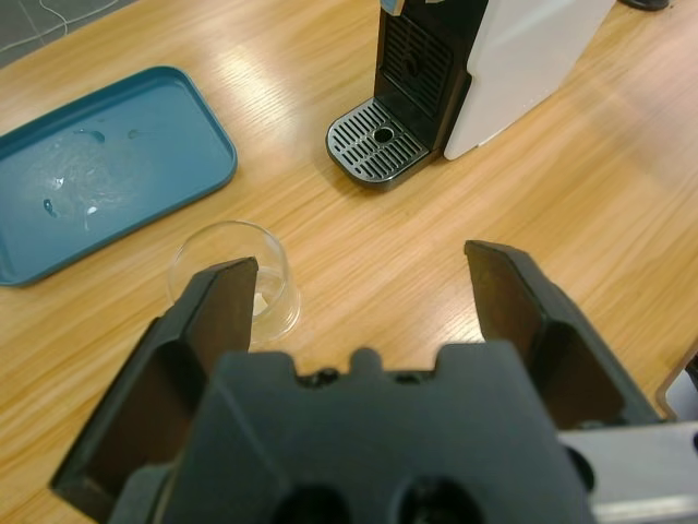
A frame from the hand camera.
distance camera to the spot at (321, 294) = 283 mm
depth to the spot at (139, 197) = 302 mm
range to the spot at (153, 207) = 299 mm
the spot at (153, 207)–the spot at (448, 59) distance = 277 mm
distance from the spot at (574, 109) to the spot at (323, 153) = 286 mm
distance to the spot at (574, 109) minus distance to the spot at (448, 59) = 136 mm
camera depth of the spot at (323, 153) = 328 mm
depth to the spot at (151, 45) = 362 mm
